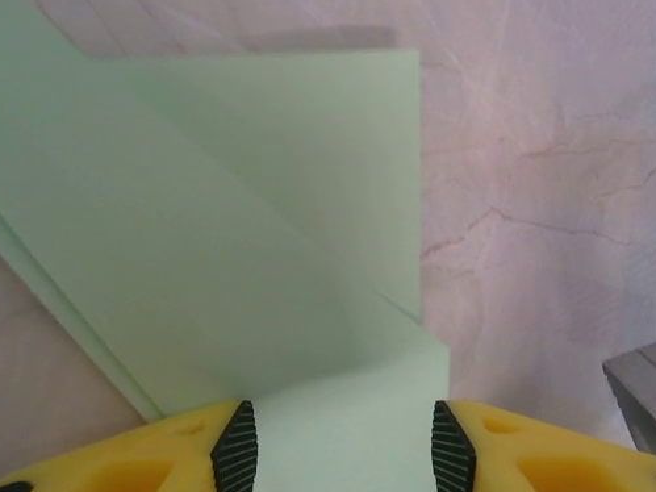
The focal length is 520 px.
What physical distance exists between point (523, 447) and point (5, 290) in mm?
72

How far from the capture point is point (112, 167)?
7.3 centimetres

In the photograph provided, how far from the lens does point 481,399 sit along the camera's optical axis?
146 millimetres

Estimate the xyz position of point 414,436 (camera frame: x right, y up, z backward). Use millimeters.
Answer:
(22, -48, -130)

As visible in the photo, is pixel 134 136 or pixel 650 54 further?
pixel 650 54

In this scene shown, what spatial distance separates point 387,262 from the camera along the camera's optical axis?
4.36 inches

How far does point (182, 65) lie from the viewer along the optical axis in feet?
0.248

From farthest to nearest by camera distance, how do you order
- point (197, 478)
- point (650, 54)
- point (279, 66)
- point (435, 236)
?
1. point (650, 54)
2. point (435, 236)
3. point (279, 66)
4. point (197, 478)

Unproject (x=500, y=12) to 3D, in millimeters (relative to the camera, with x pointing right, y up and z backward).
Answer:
(40, 54, -116)

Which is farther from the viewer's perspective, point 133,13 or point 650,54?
point 650,54

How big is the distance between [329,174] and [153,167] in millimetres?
33

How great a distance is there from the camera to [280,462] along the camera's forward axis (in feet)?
0.343

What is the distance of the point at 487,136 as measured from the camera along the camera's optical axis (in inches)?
4.82

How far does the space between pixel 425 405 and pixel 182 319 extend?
7.2cm

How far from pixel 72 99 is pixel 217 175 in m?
0.023

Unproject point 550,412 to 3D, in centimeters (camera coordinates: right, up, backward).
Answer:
(7.6, -5.6, -17.5)

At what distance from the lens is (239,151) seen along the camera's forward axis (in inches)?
3.32

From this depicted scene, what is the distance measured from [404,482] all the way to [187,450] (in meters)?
0.079

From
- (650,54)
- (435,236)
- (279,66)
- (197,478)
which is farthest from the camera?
(650,54)

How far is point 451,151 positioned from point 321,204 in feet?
0.123

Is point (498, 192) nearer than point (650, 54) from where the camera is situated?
Yes

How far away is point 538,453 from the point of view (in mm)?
69

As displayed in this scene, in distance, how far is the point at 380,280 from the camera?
0.364ft
